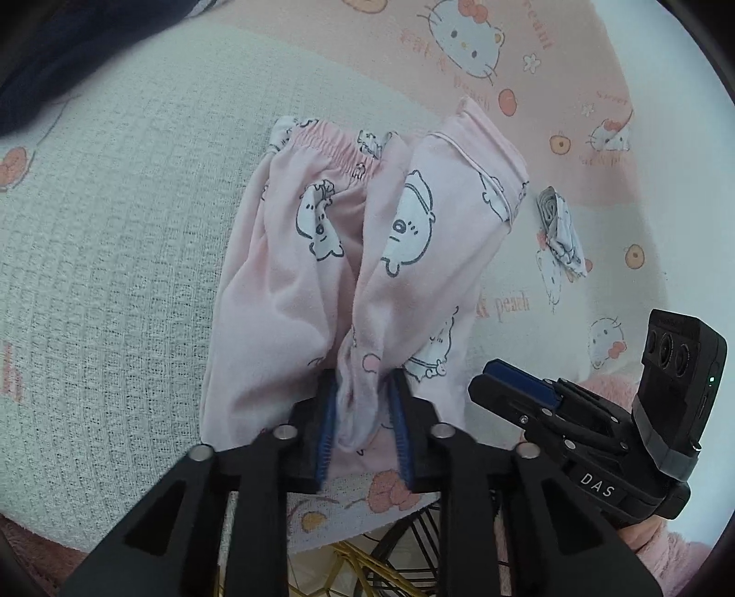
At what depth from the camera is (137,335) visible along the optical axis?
0.079m

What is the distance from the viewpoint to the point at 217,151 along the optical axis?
0.357 ft

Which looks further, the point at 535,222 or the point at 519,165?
the point at 535,222

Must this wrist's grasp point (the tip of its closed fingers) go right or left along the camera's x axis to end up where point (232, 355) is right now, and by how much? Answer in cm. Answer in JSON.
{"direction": "left", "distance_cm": 4.3}

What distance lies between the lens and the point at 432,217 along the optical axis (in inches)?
3.73

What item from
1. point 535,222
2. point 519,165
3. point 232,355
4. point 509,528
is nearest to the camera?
point 509,528

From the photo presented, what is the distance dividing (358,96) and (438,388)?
213 millimetres

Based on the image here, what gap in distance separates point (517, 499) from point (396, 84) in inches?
12.42

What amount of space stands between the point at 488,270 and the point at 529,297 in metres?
0.086

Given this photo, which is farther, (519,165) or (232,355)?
(519,165)

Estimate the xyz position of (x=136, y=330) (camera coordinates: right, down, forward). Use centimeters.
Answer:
(-8.3, 0.9, 7.9)

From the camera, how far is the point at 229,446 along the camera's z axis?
0.083 metres

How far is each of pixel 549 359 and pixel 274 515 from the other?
330mm

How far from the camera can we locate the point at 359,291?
0.307 ft

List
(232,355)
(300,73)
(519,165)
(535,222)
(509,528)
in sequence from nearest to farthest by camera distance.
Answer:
(509,528) < (232,355) < (519,165) < (300,73) < (535,222)

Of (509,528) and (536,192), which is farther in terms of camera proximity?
(536,192)

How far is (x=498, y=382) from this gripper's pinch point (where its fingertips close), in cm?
7.4

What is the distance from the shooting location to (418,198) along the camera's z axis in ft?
0.303

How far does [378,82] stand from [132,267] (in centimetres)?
24.5

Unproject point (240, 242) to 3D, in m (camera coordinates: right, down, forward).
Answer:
(-0.048, -0.025, 0.103)

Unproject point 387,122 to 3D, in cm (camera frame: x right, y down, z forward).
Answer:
(1.9, -14.5, 19.0)

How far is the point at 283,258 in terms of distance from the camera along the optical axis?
0.096 meters

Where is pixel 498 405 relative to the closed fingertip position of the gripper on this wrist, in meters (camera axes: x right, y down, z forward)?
(0.074, 0.019, 0.004)

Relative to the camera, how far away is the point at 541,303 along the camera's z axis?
0.283 m

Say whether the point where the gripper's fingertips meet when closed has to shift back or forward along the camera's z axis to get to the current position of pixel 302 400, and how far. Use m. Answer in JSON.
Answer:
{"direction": "back", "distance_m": 0.032}

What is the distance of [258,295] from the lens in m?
0.094

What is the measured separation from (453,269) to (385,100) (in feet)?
0.621
